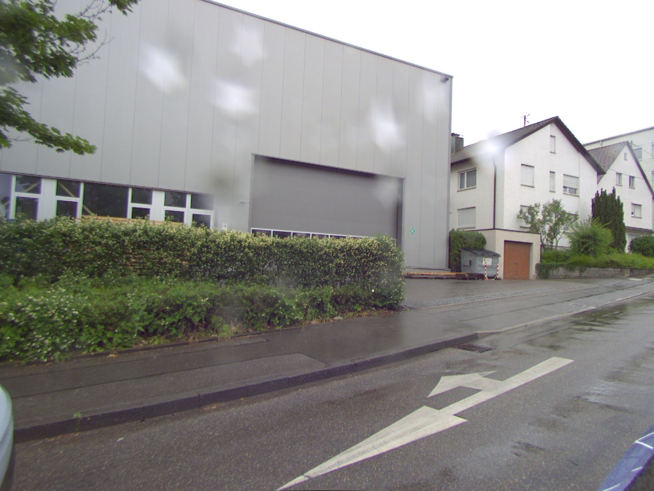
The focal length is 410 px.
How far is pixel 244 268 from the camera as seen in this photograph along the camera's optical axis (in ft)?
26.3

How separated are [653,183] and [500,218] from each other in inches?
1080

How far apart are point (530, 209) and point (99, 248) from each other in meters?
27.3

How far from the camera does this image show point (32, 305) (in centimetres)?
507

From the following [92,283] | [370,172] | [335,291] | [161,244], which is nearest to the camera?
[92,283]

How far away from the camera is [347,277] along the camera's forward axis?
9077mm

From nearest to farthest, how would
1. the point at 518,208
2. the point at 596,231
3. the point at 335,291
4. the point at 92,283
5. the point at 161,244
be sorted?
the point at 92,283
the point at 161,244
the point at 335,291
the point at 596,231
the point at 518,208

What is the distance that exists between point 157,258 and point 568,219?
26.6 meters

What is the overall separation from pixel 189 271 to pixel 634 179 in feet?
157

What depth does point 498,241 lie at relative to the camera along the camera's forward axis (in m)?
22.7

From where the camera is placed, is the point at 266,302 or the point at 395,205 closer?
the point at 266,302

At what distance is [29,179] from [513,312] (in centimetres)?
1892

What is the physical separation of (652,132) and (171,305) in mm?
62071

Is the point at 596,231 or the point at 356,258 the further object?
the point at 596,231

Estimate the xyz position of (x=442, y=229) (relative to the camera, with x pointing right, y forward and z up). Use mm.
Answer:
(6262, 22096, 851)

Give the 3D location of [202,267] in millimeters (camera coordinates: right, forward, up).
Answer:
(-2320, 7527, -392)

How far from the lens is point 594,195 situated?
3100 centimetres

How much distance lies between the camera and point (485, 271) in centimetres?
2143

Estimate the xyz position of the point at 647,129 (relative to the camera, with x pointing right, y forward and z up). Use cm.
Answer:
(3936, 5013, 1365)

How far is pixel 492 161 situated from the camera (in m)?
27.8

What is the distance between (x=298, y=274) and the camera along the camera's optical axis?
8.26 metres

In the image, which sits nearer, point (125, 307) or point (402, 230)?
point (125, 307)

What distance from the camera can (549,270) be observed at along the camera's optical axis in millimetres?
23752
